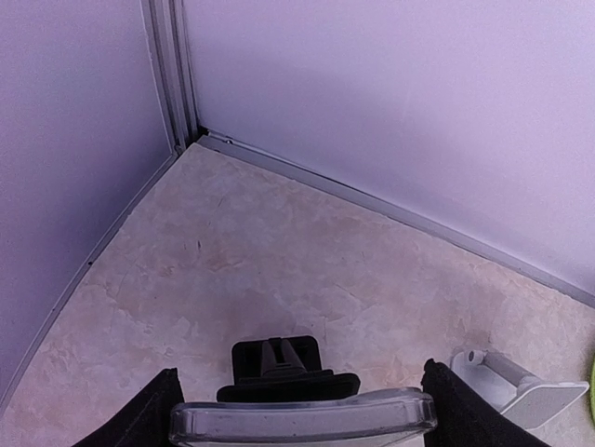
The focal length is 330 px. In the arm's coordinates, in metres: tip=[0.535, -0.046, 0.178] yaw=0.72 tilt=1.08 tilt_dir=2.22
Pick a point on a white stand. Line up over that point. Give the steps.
White stand: at (525, 399)
Where the gripper would land: (290, 398)
Offset right in the image ≈ 0.150 m
Offset up in the image ≈ -0.019 m
Image right, in the arm's axes = (cos(yaw), sin(yaw)) = (cos(0.72), sin(0.72)) = (0.752, 0.659)
Image up, in the arm's axes = (-sin(yaw), cos(yaw)) = (-0.659, 0.752)
Move = offset right · image right + offset up · image up = 0.150 · (0.752, 0.659) + (-0.019) · (-0.659, 0.752) = (0.125, 0.085) m
Target = tip + move = (0.535, -0.046) + (0.125, 0.085) = (0.660, 0.039) m
Distance to move = √(0.125² + 0.085²) = 0.151 m
Lined up before the move (within 0.02 m)? 0.151 ≥ 0.02, so no
